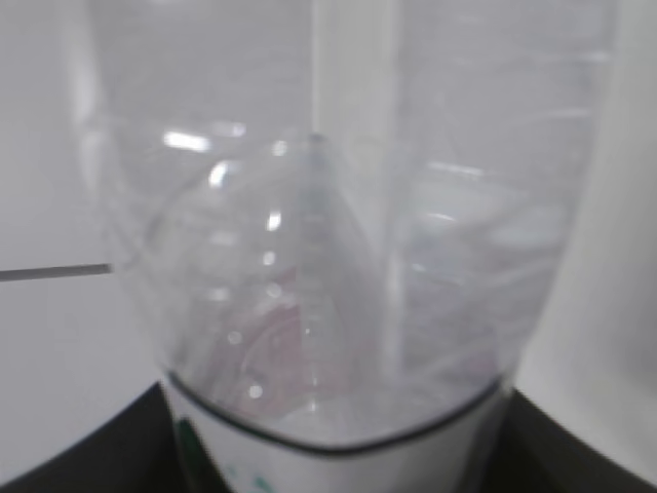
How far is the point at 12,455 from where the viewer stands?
0.366m

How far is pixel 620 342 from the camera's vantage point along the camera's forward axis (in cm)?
24.3

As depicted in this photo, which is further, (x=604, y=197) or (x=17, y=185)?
(x=17, y=185)

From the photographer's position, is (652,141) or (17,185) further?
(17,185)

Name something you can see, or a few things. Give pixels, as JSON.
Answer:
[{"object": "clear bottle", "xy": [339, 258]}]

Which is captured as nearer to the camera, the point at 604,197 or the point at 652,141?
the point at 652,141

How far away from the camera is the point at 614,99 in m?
0.236

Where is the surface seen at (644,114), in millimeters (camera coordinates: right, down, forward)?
(135, -49, 218)

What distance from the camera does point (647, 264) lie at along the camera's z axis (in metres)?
0.222

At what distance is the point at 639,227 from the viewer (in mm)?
225

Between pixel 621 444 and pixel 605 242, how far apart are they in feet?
0.322

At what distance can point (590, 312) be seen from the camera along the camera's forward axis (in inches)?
10.41

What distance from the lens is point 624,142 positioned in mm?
231

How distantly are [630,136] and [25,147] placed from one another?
37.2cm

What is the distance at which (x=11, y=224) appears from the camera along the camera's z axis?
0.371 meters

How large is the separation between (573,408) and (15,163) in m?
0.396

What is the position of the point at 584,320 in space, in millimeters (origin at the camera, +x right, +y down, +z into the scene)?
(136, 49, 271)

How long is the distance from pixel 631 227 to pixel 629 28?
0.087 metres
